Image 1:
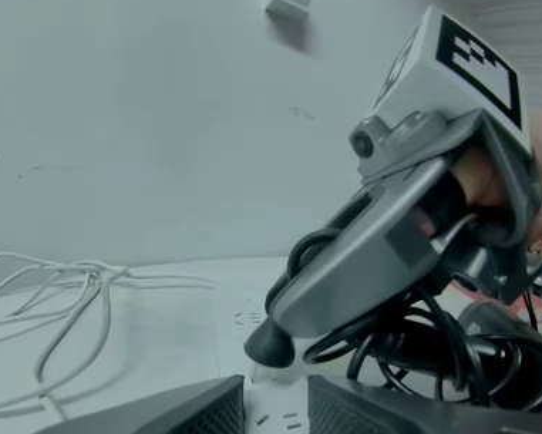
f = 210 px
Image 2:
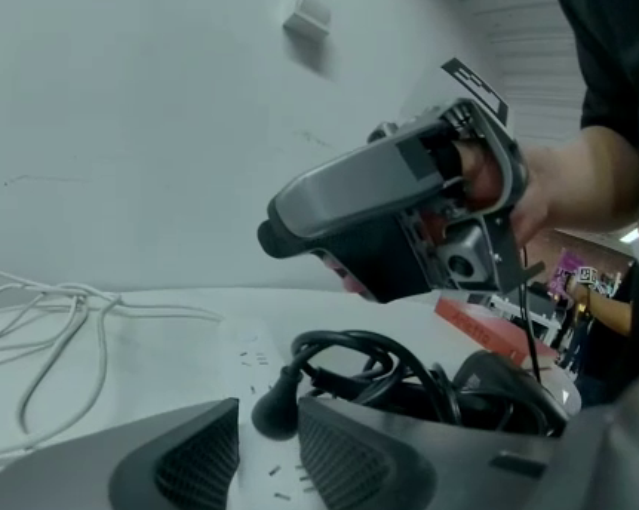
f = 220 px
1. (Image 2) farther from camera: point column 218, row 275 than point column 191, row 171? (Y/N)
Y
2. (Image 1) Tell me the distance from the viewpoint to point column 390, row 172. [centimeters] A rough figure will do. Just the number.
13
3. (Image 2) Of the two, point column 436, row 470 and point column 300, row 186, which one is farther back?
point column 300, row 186
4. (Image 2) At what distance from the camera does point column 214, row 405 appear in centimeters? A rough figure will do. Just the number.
7
